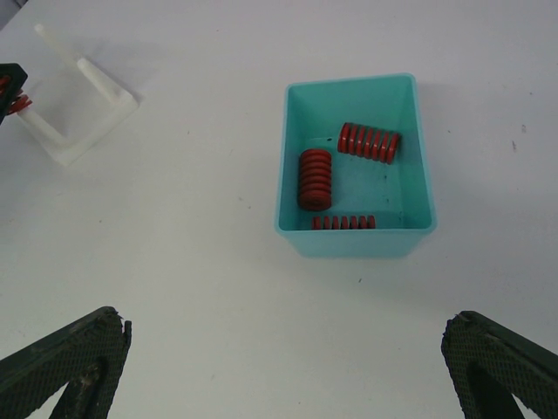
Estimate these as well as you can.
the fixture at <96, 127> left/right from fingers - Left: 22.6 cm
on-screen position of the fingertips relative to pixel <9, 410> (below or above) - Above
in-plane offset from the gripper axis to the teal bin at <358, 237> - Right: 5.5 cm; down: 5.2 cm
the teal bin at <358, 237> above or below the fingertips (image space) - Above
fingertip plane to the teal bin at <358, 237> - 13.7 cm
